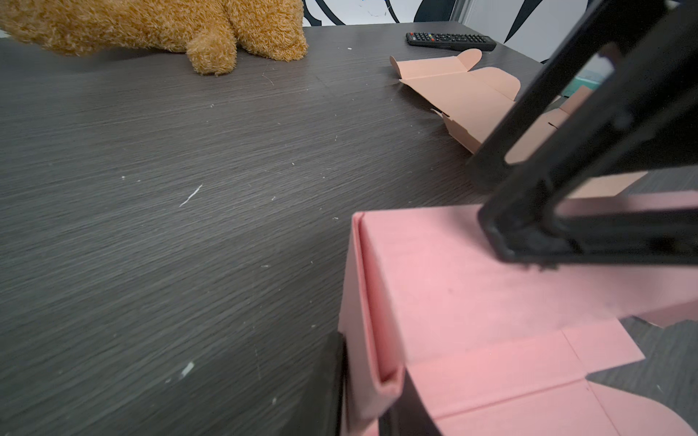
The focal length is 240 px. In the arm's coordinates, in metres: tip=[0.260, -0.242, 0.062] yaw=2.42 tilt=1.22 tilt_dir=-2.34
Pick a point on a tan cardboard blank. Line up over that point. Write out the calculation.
Tan cardboard blank: at (471, 97)
Going straight down, the gripper lands at: (343, 378)
Offset right in the image ≈ 0.177 m
Offset up in the image ≈ 0.327 m
Image right, in the arm's axes = (cos(yaw), sin(yaw)) = (cos(2.42), sin(2.42)) = (-0.751, 0.661)
Image up, in the arm's axes = (-sin(yaw), cos(yaw)) = (-0.661, -0.751)
Move = offset right * image right + offset up * image up = 0.177 * (-0.751, 0.661) + 0.327 * (-0.661, -0.751) = (-0.349, -0.129) m
Target = tip + move = (0.260, -0.242) + (-0.349, -0.129) = (-0.089, -0.371) m
Length of the move = sqrt((-0.349)^2 + (-0.129)^2) = 0.372 m
Already lined up (within 0.02 m)? 0.372 >= 0.02, so no
